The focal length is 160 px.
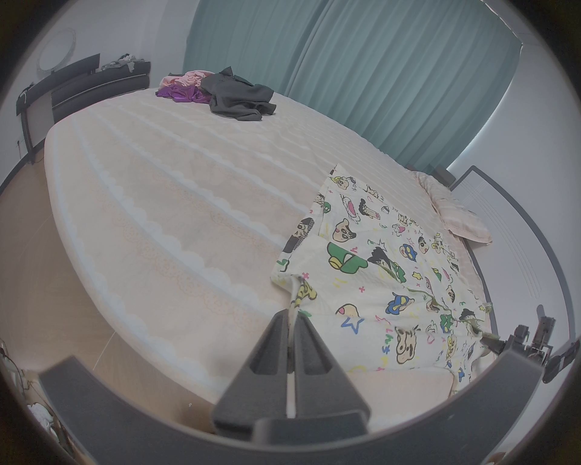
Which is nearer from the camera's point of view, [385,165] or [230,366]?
[230,366]

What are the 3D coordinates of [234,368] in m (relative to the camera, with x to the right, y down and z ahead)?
(-0.043, 0.105, 0.094)

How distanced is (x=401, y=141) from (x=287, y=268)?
1697 mm

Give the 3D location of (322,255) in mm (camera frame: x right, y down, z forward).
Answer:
(32, 22, 149)

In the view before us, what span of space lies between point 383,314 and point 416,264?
201 millimetres

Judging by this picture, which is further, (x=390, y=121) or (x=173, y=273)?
(x=390, y=121)

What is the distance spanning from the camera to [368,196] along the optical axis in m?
0.340

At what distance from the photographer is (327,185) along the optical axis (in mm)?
295

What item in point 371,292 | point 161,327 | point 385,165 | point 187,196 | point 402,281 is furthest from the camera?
point 385,165

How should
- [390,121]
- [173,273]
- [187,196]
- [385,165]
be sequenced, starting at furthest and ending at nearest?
[390,121] → [385,165] → [187,196] → [173,273]

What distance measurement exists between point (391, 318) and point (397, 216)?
0.969 ft

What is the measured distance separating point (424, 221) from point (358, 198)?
36.5cm

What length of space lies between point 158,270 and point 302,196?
21.8 centimetres

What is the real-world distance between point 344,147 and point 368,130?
1.004m

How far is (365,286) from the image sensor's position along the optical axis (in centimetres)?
14.8

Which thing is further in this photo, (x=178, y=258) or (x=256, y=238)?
(x=256, y=238)

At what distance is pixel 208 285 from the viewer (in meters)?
0.125

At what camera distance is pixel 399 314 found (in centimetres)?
14.7

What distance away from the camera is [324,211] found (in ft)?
0.782

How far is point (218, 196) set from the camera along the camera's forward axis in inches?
7.46

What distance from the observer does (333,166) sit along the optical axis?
0.385 m

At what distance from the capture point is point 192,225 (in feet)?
0.498

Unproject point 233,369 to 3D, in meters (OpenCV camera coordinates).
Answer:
(-0.043, 0.106, 0.093)
